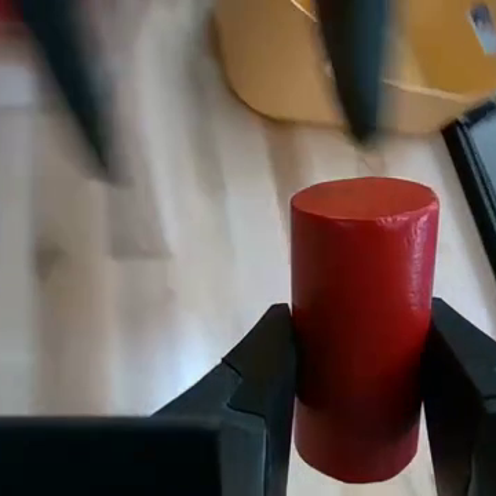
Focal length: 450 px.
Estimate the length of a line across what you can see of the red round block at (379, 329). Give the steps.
Actual span ≈ 2.5 cm
Endpoints: (296, 329), (427, 329)
Span in the image = 427 − 296 = 131 px
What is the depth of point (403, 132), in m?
0.471
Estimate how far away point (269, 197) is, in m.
0.366
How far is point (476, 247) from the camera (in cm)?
46.1
